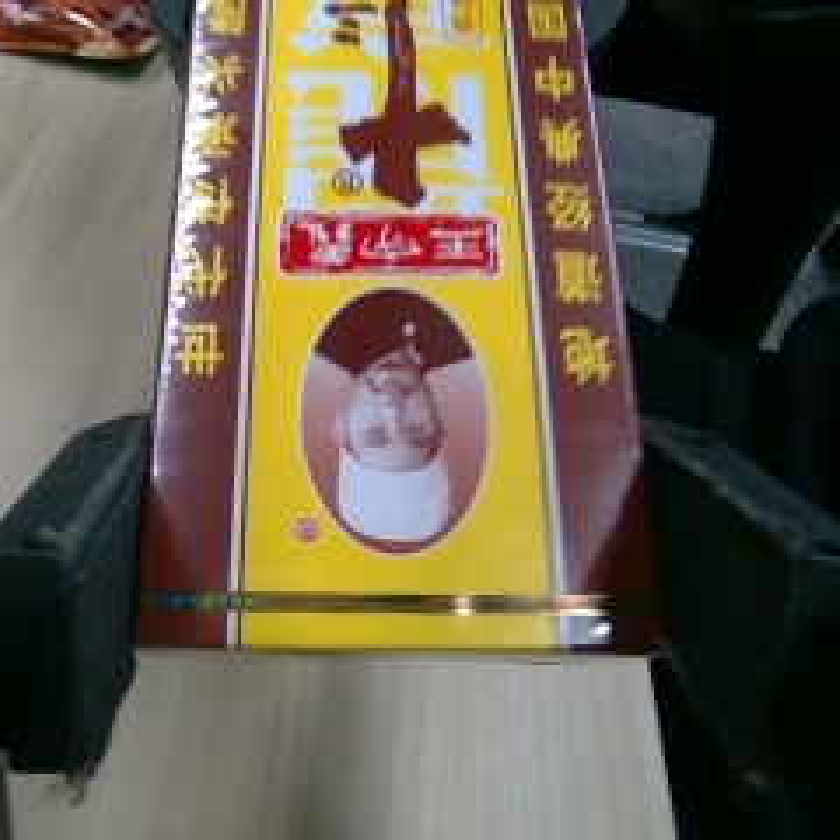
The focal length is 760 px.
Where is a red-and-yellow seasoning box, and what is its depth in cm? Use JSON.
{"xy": [397, 498], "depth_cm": 8.1}
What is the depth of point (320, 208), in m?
0.095
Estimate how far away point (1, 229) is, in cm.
24.6
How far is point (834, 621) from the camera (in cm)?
6.3
